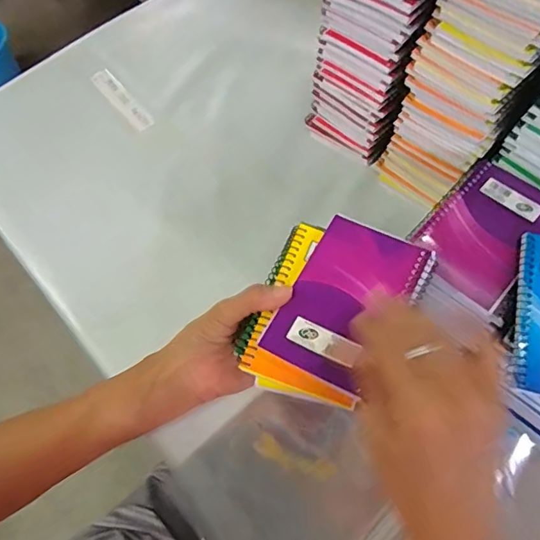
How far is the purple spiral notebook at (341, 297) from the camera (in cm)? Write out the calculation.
Edges: (393, 236), (310, 374)
Real size ≈ 11.8 cm
Size in pixels = √((393 − 310)² + (374 − 236)²) = 161 px
Focal length ≈ 490 px
Distance = focal length × real size / size in pixels = 490 × 11.8 / 161 = 35.9 cm
